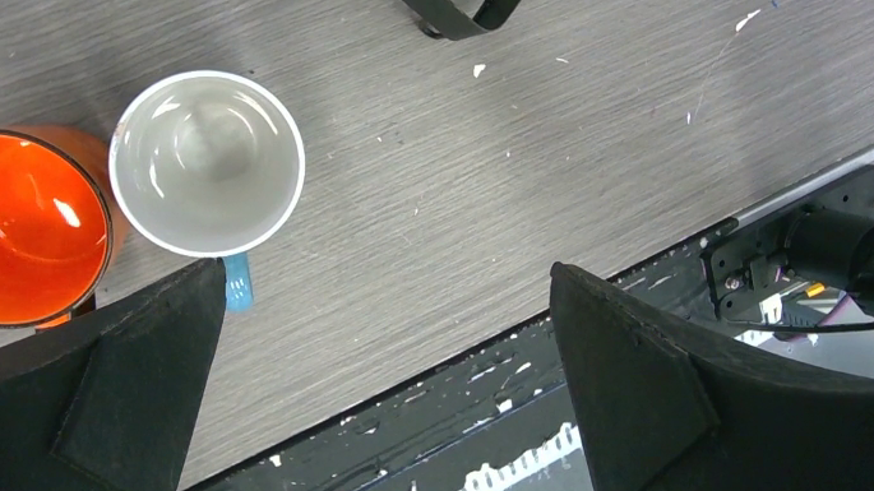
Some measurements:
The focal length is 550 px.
(1) How far should you strafe to line up with the orange cup @ (3, 232)?
Options: left: 21.7cm | right: 21.7cm
Solution: left: 21.7cm
(2) How much left-right adjustment before the fingers are lined up with the light blue cup @ (206, 143)?
Options: right: 11.1cm | left: 11.1cm
Solution: left: 11.1cm
(3) How far forward along the gripper's axis does the orange cup @ (3, 232) sit relative to the gripper's fingertips?
Options: 18.2cm | 57.6cm | 10.2cm | 32.4cm
Solution: 10.2cm
